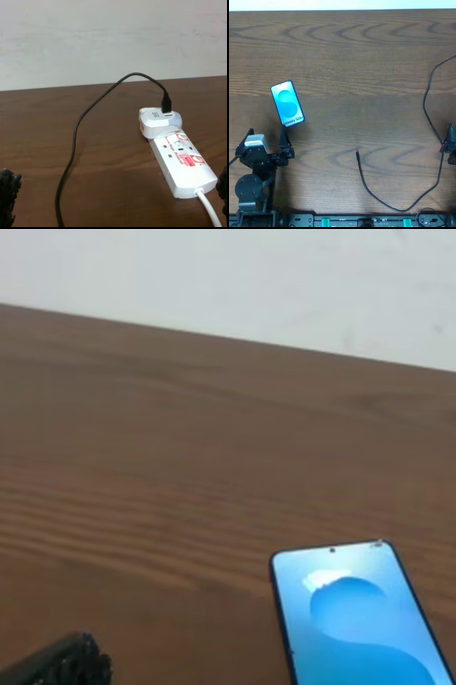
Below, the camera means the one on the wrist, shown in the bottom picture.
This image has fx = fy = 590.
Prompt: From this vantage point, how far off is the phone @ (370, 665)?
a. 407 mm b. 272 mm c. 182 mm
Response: b. 272 mm

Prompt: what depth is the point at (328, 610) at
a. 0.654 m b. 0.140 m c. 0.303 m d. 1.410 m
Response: c. 0.303 m

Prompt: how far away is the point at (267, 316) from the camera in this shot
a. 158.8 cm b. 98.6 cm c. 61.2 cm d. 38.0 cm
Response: c. 61.2 cm

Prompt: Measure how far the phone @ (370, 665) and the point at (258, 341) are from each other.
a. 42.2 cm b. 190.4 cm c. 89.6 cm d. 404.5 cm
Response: a. 42.2 cm

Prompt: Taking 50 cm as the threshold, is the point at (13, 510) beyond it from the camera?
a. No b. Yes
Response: a. No

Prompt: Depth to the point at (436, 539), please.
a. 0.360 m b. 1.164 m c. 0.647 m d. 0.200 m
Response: a. 0.360 m

